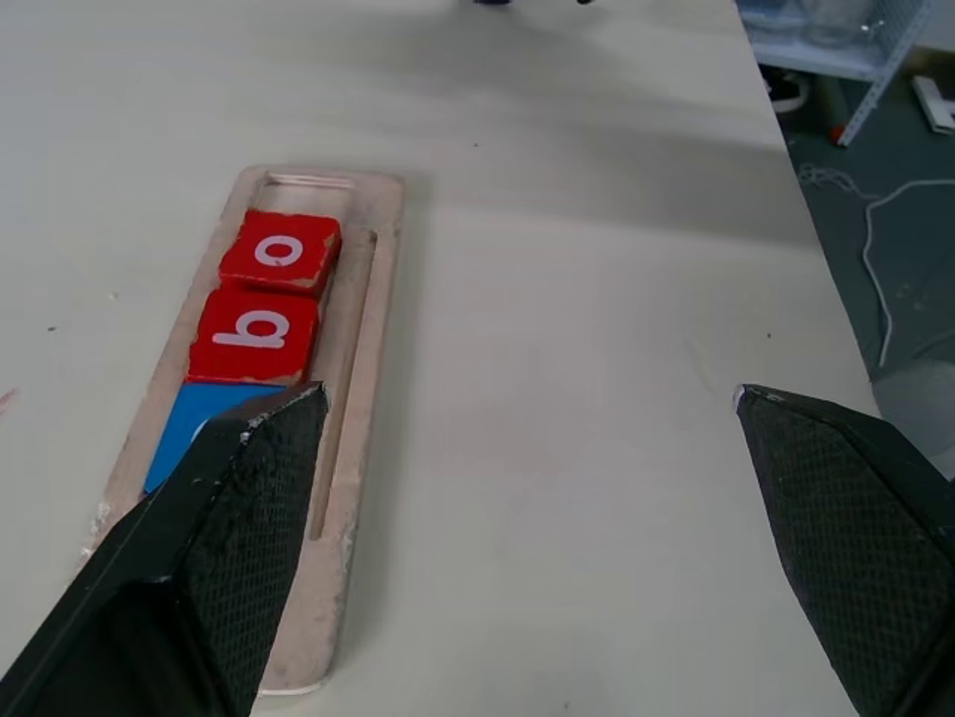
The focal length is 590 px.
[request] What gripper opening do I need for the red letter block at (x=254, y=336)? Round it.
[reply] approx. 0.03 m
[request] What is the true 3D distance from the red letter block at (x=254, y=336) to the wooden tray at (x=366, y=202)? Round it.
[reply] approx. 0.07 m
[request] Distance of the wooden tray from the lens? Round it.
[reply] approx. 0.20 m
